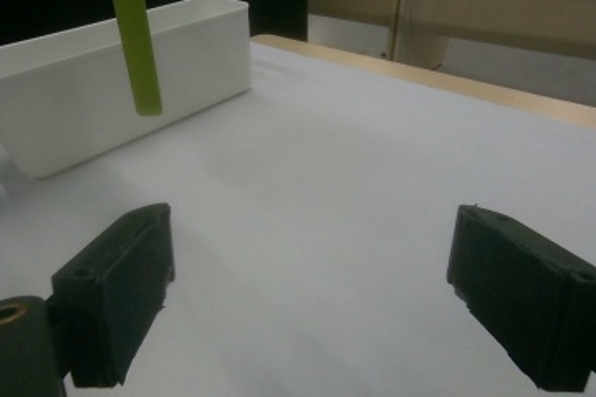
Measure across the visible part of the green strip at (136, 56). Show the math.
Actual span ≈ 1.4 cm
Endpoints: (125, 59), (153, 54)
Apparent span = √((153 - 125)² + (59 - 54)²) = 28 px
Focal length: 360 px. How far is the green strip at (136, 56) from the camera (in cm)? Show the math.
Depth = focal length · actual span / apparent span = 360 · 1.4 / 28 = 18.0 cm
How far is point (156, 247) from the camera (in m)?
0.085
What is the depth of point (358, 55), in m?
0.559
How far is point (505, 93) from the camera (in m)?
0.417
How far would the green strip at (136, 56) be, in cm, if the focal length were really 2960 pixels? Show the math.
Depth = focal length · actual span / apparent span = 2960 · 1.4 / 28 = 148.0 cm
